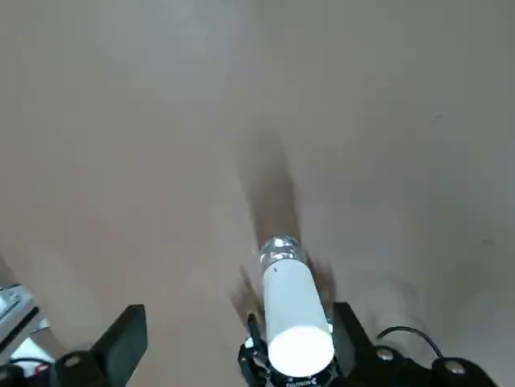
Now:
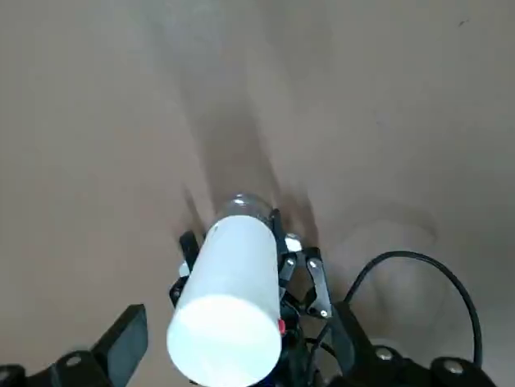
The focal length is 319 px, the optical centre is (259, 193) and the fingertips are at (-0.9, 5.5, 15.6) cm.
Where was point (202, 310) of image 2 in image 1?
[285, 341]
